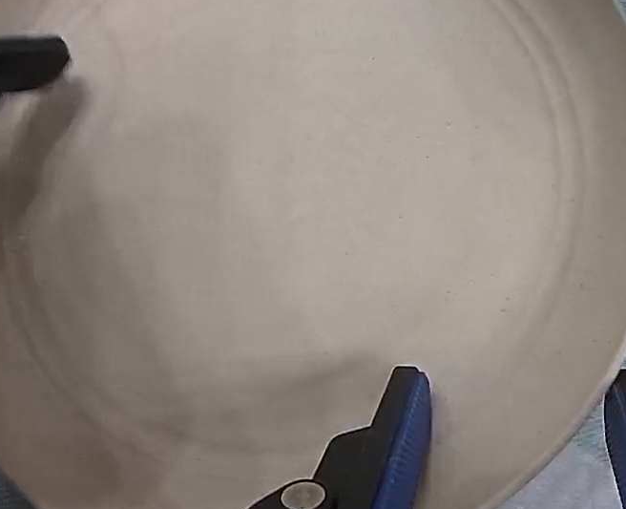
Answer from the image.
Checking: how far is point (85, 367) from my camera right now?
14.9 centimeters
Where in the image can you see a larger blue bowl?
I don't see a larger blue bowl.
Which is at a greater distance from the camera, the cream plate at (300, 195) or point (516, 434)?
The cream plate at (300, 195)
